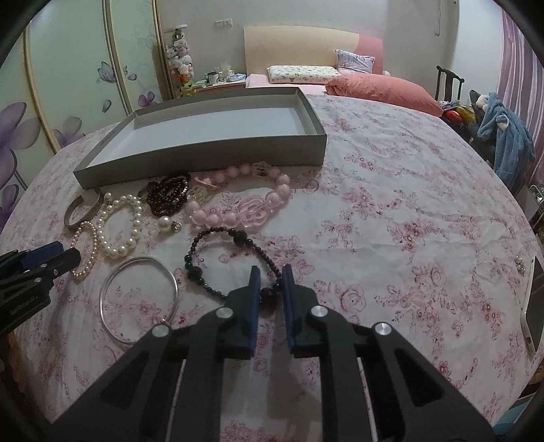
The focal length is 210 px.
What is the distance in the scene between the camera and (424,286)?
0.115 metres

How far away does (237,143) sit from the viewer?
179mm

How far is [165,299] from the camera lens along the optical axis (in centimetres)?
11.9

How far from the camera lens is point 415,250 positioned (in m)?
0.135

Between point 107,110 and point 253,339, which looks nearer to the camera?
point 253,339

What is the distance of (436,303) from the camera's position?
0.105 m

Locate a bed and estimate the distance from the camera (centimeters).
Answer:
(340, 82), 101.7 centimeters

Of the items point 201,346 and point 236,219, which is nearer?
point 201,346

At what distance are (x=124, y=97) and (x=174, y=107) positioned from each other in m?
1.417

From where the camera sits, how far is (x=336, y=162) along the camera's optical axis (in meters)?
0.208

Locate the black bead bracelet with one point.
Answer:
[204,272]

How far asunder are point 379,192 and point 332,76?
1.818 m

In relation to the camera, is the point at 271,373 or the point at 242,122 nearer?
the point at 271,373

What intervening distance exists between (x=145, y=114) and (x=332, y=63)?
2.125 m

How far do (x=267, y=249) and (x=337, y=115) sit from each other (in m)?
0.267

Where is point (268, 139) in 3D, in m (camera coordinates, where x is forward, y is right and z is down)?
(0.177, -0.003, -0.074)

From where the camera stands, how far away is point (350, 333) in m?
0.061

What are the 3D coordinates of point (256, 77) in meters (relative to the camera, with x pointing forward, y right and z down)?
(1.639, -0.143, -1.372)

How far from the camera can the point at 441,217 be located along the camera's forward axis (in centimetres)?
15.5
